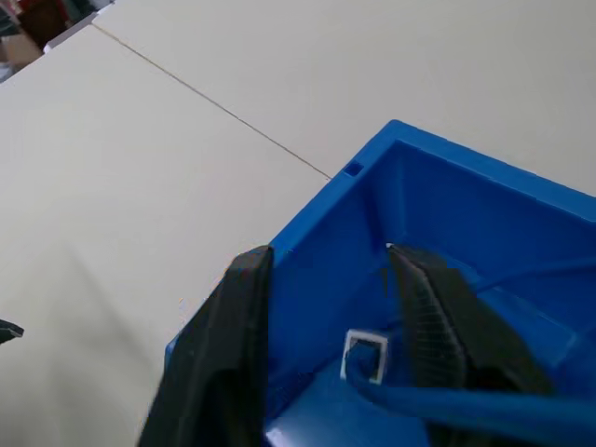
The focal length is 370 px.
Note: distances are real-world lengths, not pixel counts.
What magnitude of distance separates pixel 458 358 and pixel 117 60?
0.562 m

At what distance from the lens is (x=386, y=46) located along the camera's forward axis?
0.354 meters

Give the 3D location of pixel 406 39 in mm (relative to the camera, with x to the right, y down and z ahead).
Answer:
(109, -177, 352)

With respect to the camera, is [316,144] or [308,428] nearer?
[308,428]

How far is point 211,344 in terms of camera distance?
62 mm

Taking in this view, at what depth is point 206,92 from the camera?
15.38 inches

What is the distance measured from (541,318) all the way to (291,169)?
0.192 metres

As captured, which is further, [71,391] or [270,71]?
[270,71]

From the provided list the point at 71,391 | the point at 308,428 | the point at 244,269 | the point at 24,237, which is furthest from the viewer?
the point at 24,237

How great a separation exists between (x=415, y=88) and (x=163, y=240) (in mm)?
244

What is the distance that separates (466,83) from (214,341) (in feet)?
1.021

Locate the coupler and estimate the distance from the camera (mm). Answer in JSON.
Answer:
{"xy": [365, 358], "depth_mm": 182}

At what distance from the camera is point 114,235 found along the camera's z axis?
1.040ft

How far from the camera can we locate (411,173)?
173mm

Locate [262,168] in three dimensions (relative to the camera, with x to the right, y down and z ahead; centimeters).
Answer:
(-2.6, -4.6, 30.6)

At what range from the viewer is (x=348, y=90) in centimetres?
33.2

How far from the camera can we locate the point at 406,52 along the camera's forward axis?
13.44 inches

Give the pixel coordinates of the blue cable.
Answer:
(466, 404)

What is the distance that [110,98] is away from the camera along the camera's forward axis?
1.454ft
